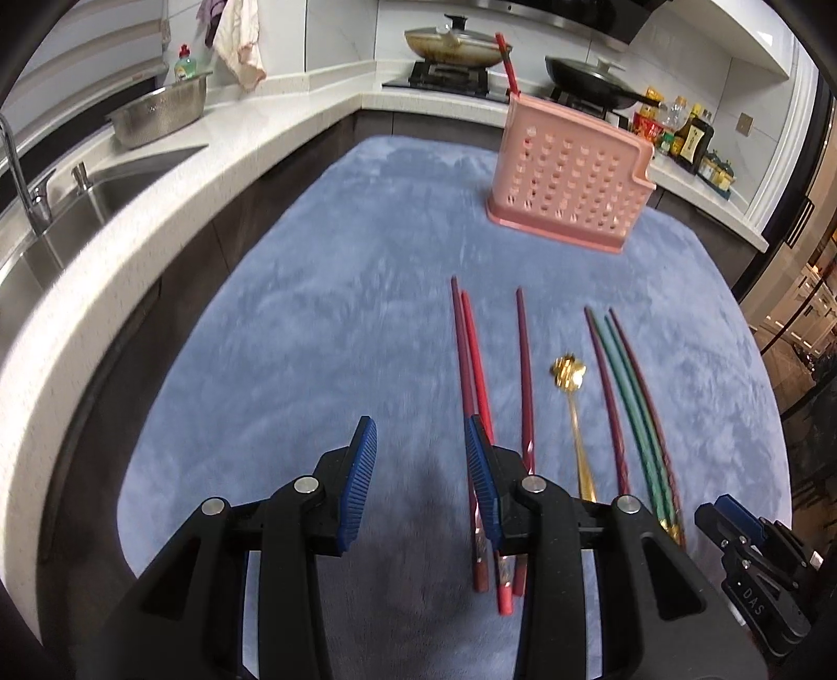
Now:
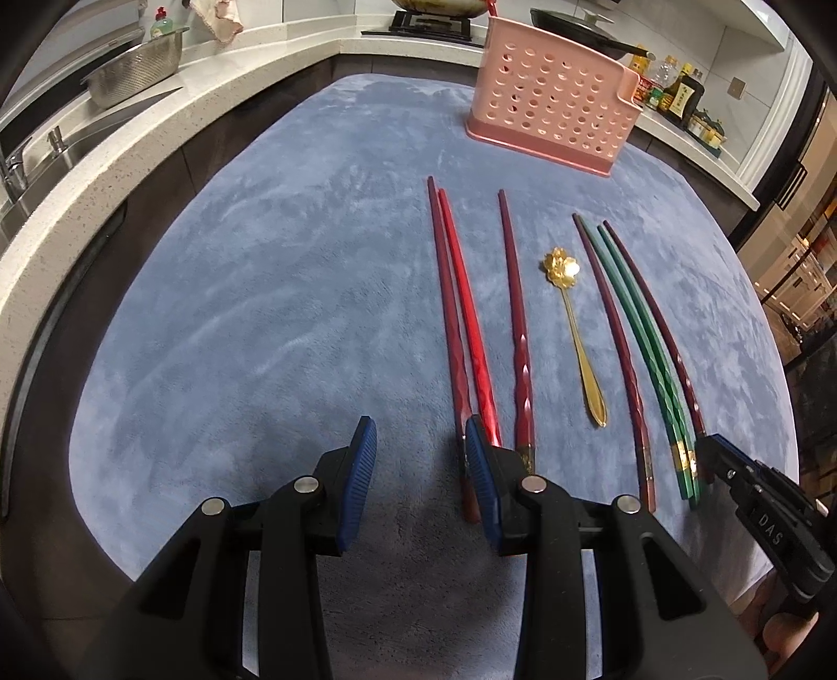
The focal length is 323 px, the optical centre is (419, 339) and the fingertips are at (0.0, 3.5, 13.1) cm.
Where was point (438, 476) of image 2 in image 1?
[455, 559]
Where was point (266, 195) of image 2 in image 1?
[300, 289]
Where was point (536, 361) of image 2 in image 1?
[541, 463]
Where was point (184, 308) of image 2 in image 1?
[231, 405]
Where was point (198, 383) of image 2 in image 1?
[250, 475]
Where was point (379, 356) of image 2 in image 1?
[409, 463]
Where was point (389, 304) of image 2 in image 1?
[418, 416]
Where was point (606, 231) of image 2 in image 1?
[614, 322]
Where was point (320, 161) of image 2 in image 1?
[349, 252]
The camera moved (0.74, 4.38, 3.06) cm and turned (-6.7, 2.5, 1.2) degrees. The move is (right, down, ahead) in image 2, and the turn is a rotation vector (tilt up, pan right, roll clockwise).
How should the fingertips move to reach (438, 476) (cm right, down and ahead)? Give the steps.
Match in image 1: (455, 559)
Lens distortion: too large to triangulate
Estimated depth ≈ 13.4 cm
Right of the camera ≈ 0.8 cm
Down from the camera ≈ 6.1 cm
From the fingertips = (right, down, depth) − fingertips = (0.8, 6.1, 13.4) − (0.0, 3.5, 13.1) = (0.8, 2.6, 0.3) cm
Is that point where the fingertips would close? no
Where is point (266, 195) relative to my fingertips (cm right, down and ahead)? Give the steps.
Match in image 1: (300, 289)
Lens distortion: too large to triangulate
Estimated depth ≈ 21.3 cm
Right of the camera ≈ -11.9 cm
Down from the camera ≈ -11.2 cm
From the fingertips = (right, down, depth) − fingertips = (-11.9, -11.2, 21.3) − (0.0, 3.5, 13.1) = (-11.9, -14.7, 8.2) cm
Is that point where the fingertips would close? no
